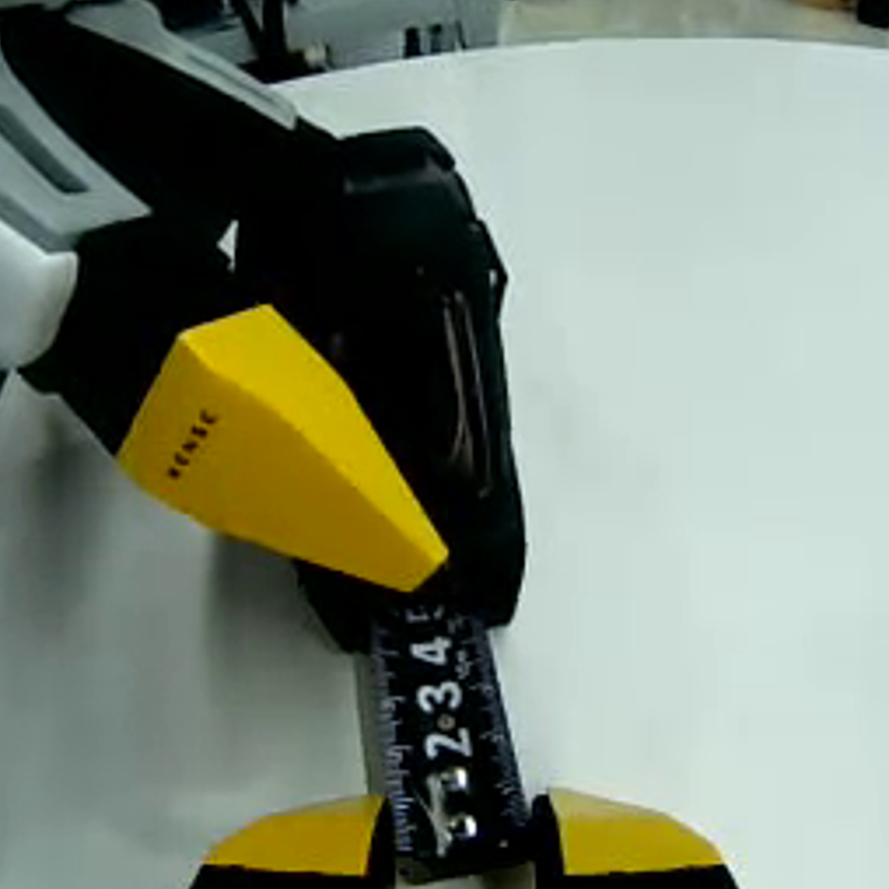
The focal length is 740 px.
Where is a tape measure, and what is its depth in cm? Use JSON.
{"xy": [432, 673], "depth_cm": 13.2}
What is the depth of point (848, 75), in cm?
40.1
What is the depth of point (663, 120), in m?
0.34
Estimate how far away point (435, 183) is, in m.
0.12
